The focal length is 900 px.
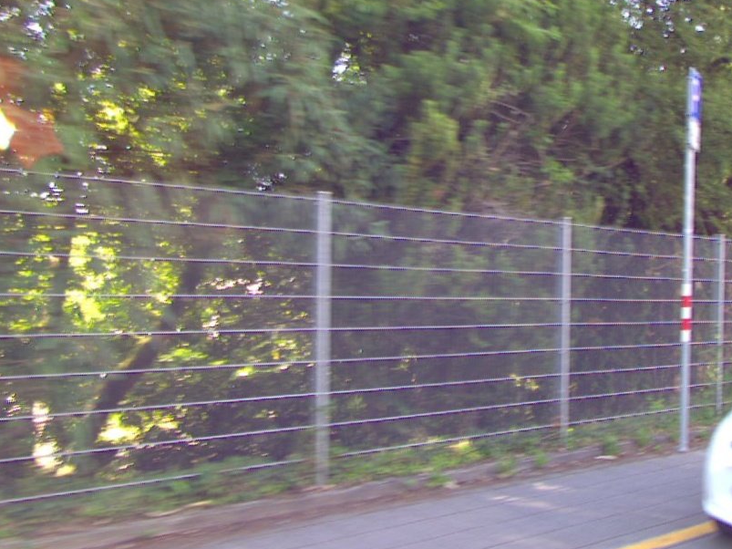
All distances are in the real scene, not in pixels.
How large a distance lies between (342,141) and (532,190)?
10.1 ft

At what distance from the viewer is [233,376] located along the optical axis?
36.9 feet

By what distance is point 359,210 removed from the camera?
631 centimetres

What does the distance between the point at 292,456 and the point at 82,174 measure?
7.28m

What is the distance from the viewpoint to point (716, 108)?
961 cm

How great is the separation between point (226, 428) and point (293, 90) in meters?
6.55

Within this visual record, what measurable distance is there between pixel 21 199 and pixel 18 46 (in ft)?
2.86

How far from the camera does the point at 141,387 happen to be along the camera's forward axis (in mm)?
11251

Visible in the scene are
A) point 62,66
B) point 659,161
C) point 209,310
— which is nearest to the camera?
point 62,66

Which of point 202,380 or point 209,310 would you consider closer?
point 209,310

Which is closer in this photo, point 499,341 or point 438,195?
point 438,195

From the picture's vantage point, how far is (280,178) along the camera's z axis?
634 cm

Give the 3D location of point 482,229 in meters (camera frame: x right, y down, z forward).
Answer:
(1.09, -0.40, 8.44)

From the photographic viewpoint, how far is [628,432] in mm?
7836

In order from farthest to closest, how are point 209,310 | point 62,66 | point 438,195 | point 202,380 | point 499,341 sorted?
1. point 202,380
2. point 209,310
3. point 499,341
4. point 438,195
5. point 62,66

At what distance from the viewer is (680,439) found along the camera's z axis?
26.5 ft

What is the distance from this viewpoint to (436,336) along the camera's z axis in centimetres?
784

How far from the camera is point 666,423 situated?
328 inches

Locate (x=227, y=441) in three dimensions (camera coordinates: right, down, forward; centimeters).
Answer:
(-171, 200, 1122)

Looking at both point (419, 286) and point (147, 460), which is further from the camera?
point (147, 460)

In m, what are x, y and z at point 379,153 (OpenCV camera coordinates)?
(0.10, -0.85, 6.68)

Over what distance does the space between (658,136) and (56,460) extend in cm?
735

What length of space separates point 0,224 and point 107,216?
2.17 feet
